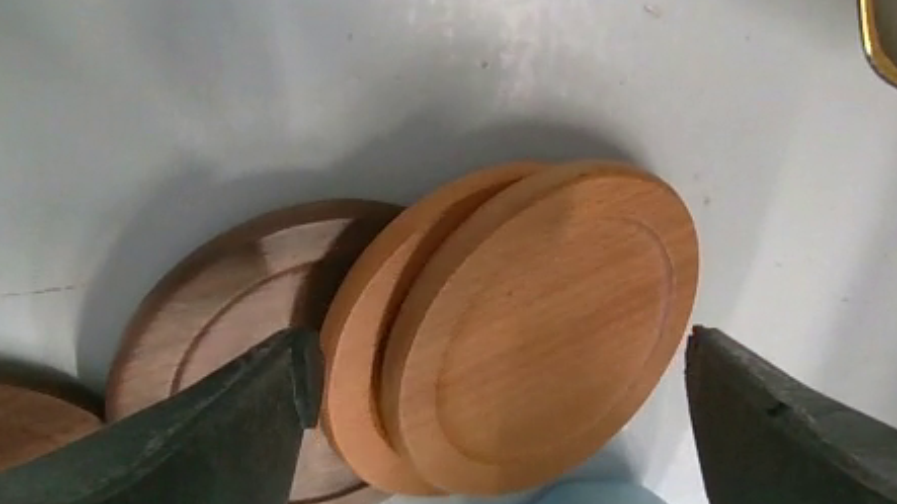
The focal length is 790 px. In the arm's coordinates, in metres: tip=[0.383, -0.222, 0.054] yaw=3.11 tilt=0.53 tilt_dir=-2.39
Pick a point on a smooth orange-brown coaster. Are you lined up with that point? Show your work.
Smooth orange-brown coaster: at (541, 326)
Spot straight below the gripper: (458, 294)
Error right in the image ≈ 0.022 m
Error up in the image ≈ -0.017 m
Image right, in the arm's axes = (cos(yaw), sin(yaw)) = (cos(3.11), sin(3.11)) = (-1.000, 0.032)
Image up, in the arm's axes = (-sin(yaw), cos(yaw)) = (-0.032, -1.000)
Move = error right × image right + error up × image up = 0.022 × (-1.000, 0.032) + (-0.017) × (-0.032, -1.000) = (-0.021, 0.018) m
New position = tip + move = (0.383, -0.222) + (-0.021, 0.018) = (0.362, -0.204) m
Length of the move = √((-0.021)² + 0.018²) = 0.028 m
Lined up (within 0.02 m)? 0.028 ≥ 0.02, so no
